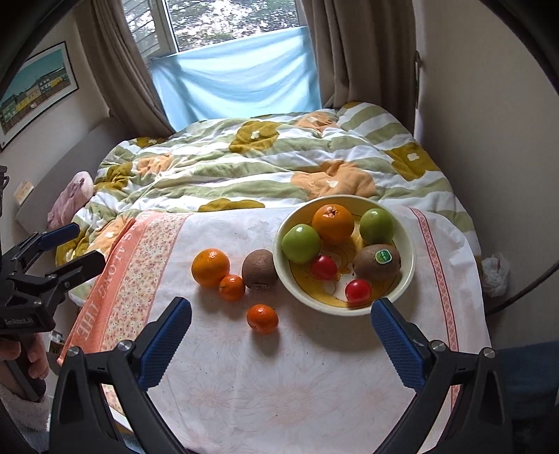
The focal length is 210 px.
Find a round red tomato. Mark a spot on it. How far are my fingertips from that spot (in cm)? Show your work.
Where the fingertips would meet: at (281, 298), depth ≈ 12.9 cm
Round red tomato: at (323, 268), depth ≈ 27.0 cm
Ahead = object depth - fingertip depth = 27.0 - 12.9 = 14.1 cm
Right of the fingertips ≈ 5.5 cm
Down from the fingertips ≈ 0.1 cm
Straight-line distance = √(ahead² + right² + down²) = √(14.1² + 5.5² + 0.1²) = 15.1 cm
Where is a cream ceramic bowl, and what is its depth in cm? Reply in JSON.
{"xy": [358, 205], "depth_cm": 33.1}
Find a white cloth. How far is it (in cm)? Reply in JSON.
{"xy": [319, 385], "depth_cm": 20.3}
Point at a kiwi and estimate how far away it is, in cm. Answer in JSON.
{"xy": [259, 273], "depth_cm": 26.9}
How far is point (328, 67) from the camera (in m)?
0.858
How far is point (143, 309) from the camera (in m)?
0.298
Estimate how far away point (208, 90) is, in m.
1.183
